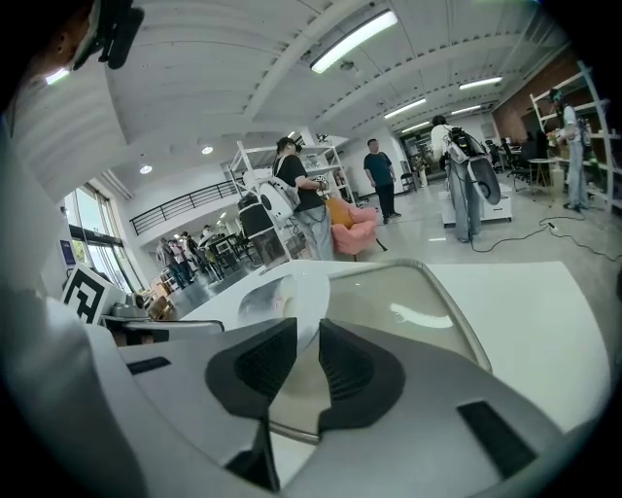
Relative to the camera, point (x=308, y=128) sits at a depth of 2.93 m.
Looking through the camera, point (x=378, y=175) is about 2.63 m away.
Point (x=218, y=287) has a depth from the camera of 2.43 m.
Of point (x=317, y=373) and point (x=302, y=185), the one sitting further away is point (x=302, y=185).
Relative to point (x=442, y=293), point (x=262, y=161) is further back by 1.97 m.
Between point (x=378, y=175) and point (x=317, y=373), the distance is 3.27 m.
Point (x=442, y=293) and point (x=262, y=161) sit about 2.60 m from each other.
